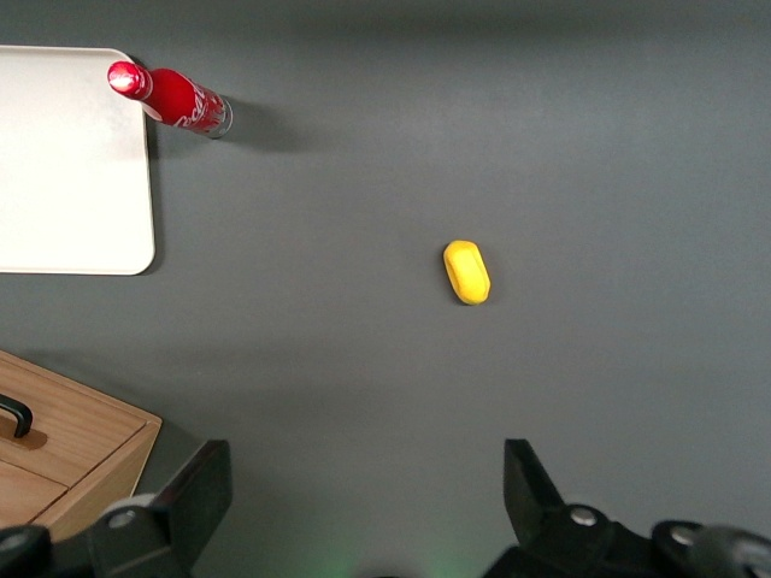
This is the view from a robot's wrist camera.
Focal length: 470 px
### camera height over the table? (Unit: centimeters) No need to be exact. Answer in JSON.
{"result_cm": 59}

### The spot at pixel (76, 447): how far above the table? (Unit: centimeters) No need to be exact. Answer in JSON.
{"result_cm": 11}

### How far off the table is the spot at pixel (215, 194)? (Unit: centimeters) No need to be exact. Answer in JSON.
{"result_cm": 0}

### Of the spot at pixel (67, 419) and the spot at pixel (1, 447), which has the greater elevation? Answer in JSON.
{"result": "spot at pixel (1, 447)"}

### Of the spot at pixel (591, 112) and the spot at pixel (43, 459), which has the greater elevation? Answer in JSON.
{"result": "spot at pixel (43, 459)"}

